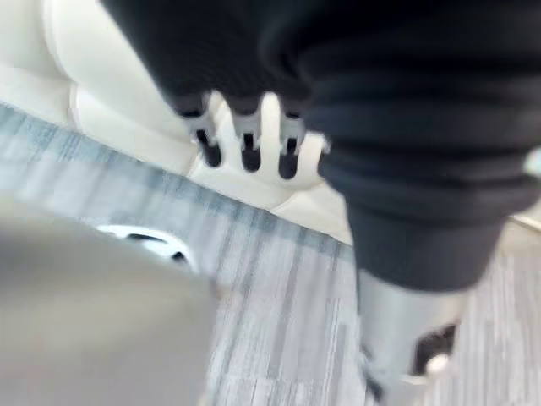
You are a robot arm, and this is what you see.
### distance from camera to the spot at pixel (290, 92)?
0.083 meters.

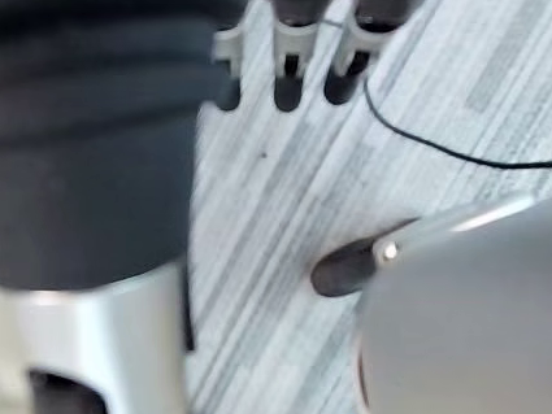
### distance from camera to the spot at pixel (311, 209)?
0.595 meters.

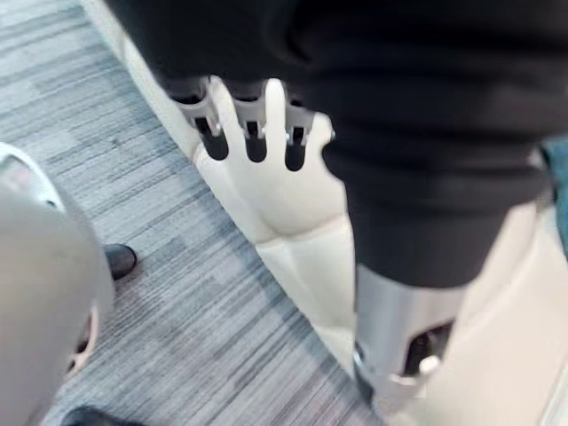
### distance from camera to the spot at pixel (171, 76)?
0.075 meters.

